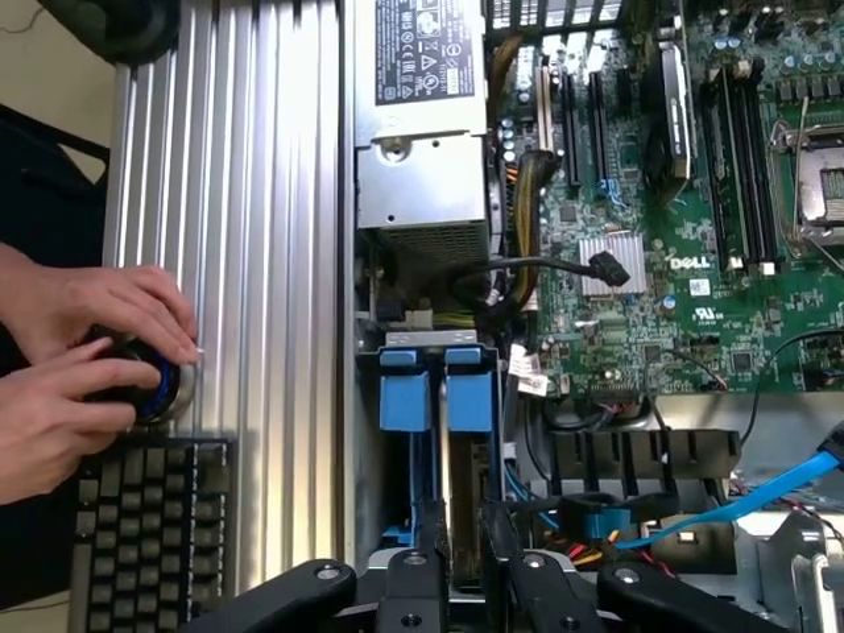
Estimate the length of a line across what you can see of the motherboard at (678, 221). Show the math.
True span: about 23.8 cm
Endpoints: (669, 37), (687, 391)
Apparent span = sqrt((687 - 669)^2 + (391 - 37)^2) = 354 px
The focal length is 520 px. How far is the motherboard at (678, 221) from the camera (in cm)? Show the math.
Distance from the camera = focal length * true span / apparent span = 520 * 23.8 / 354 = 35.0 cm
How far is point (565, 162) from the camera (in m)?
0.40
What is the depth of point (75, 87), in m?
1.55
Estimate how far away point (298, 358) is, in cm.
43.2
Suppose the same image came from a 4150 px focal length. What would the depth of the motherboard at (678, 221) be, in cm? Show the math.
Distance from the camera = focal length * true span / apparent span = 4150 * 23.8 / 354 = 279.0 cm
